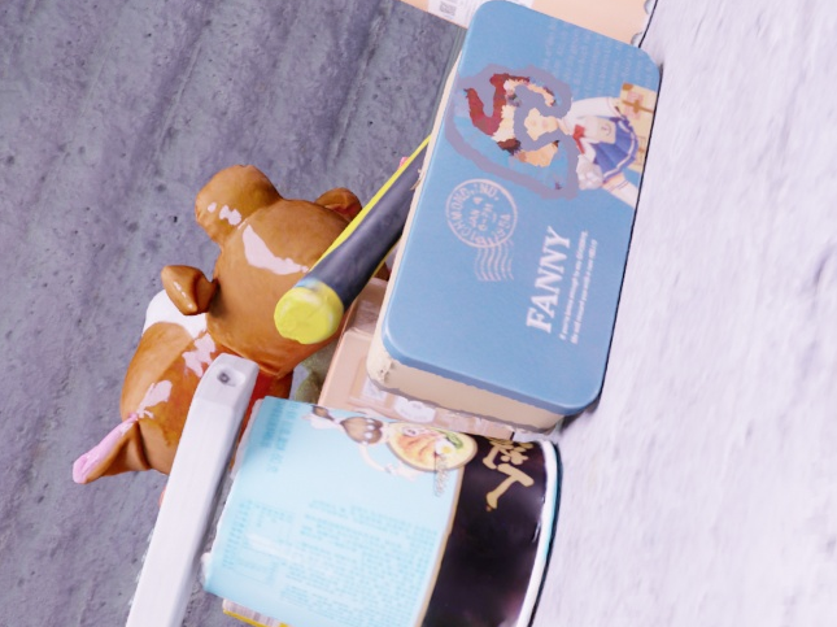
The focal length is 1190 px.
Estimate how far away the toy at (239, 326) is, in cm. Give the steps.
Edges: (253, 165), (114, 475)
True span ≈ 19.4 cm
Apparent span = sqrt((253 - 114)^2 + (475 - 165)^2) = 340 px
Depth = focal length * true span / apparent span = 1190 * 19.4 / 340 = 67.9 cm
